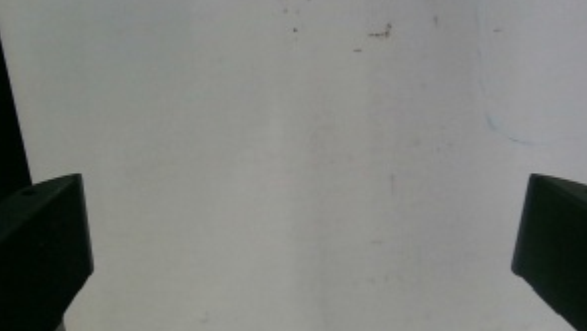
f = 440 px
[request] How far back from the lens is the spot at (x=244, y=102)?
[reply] 27.7 centimeters.
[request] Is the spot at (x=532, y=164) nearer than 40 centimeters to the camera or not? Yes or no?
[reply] Yes.
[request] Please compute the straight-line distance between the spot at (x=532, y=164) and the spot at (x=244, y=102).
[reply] 19.1 centimeters.
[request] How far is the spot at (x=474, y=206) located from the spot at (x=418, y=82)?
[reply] 9.0 centimeters.
